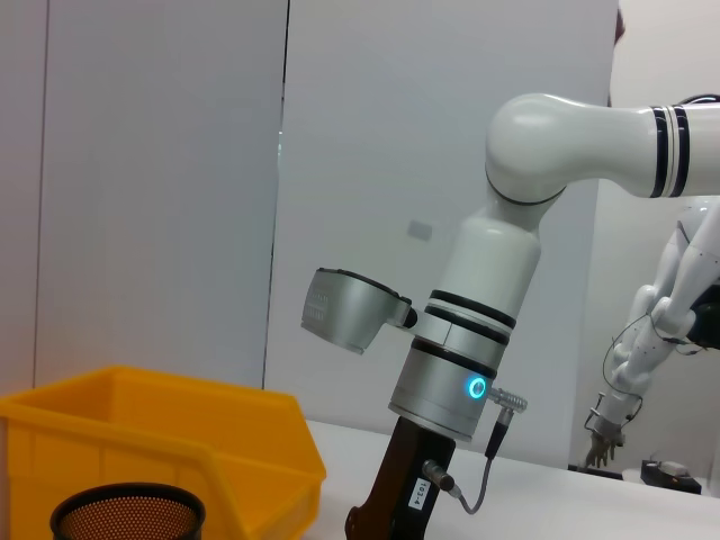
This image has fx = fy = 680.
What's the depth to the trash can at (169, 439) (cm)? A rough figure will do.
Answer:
Around 46 cm.
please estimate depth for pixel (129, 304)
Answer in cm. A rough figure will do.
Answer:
Pixel (129, 304) sits about 65 cm away.
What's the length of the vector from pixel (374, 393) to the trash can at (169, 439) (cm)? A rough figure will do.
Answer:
roughly 46 cm
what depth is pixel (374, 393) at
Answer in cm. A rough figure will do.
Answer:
About 89 cm.
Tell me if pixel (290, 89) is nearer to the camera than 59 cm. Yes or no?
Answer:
no
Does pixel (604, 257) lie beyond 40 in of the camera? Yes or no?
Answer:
yes
